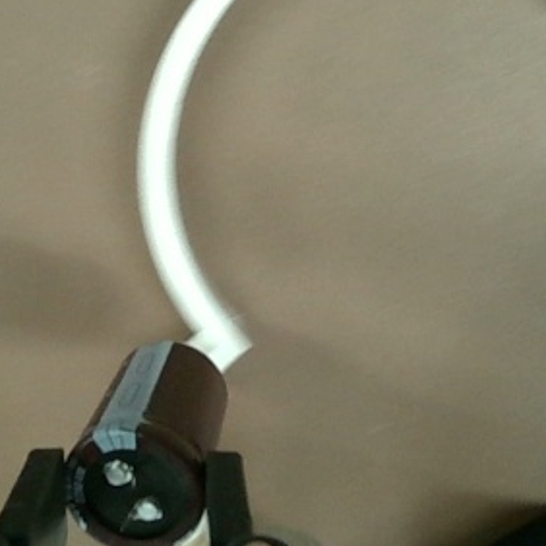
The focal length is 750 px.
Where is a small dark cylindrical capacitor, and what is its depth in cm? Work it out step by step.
Position in the image: (146, 444)
Endpoints: (84, 433), (203, 458)
Size in the image = √((203 − 84)² + (458 − 433)²) = 122 px
Real size ≈ 2.4 cm
Depth = focal length × real size ÷ size in the image = 750 × 2.4 ÷ 122 = 14.8 cm
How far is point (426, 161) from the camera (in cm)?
23.6
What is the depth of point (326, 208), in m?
0.240
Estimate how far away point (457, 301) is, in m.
0.248
